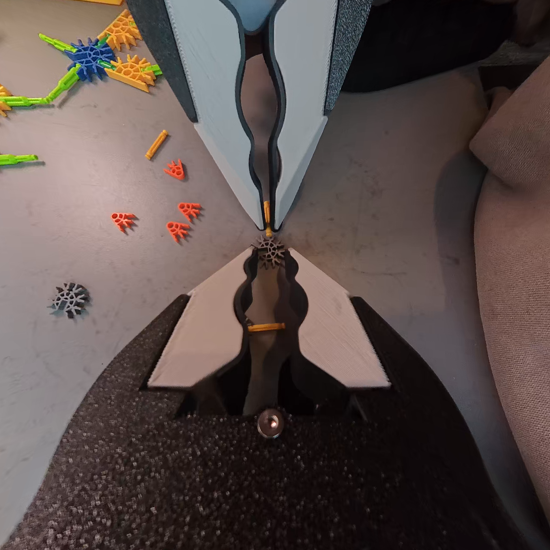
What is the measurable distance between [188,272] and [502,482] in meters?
0.21

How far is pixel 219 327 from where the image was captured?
3.20 inches

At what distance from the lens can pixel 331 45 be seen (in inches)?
3.76

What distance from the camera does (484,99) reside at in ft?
0.62

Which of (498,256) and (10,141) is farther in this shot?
(10,141)

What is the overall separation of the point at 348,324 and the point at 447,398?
1.29 inches

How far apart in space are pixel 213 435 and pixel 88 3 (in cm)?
35.0

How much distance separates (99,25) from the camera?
0.20 m

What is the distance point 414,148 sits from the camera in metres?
0.18

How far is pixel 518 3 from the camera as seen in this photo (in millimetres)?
186

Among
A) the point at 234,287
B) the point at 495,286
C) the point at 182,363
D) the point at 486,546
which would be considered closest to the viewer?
the point at 486,546

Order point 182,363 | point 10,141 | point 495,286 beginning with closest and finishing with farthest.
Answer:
1. point 182,363
2. point 495,286
3. point 10,141

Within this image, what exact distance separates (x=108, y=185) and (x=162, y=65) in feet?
0.34

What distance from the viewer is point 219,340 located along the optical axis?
7.7 centimetres

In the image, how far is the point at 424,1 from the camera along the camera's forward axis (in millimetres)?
180

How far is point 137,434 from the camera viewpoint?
0.175ft

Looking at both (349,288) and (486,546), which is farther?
(349,288)

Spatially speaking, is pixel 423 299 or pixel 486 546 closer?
pixel 486 546

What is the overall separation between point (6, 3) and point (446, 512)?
0.42 m

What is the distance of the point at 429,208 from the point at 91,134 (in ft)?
0.84

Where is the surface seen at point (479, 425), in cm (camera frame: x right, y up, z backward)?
(11.7, -8.6, -13.3)

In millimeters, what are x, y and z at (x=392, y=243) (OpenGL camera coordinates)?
(81, 21, -159)

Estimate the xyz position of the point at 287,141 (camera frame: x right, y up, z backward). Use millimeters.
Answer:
(6, 65, -114)
